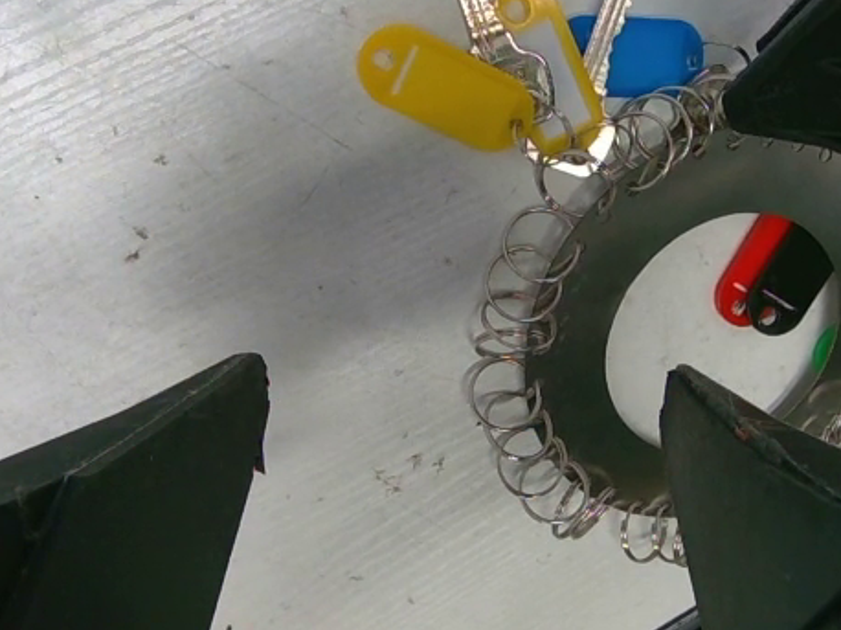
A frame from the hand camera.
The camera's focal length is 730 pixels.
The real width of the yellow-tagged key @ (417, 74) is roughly 0.021 meters.
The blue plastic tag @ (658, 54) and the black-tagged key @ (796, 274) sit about 0.090 meters from each other.
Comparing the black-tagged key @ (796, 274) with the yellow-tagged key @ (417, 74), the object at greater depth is the black-tagged key.
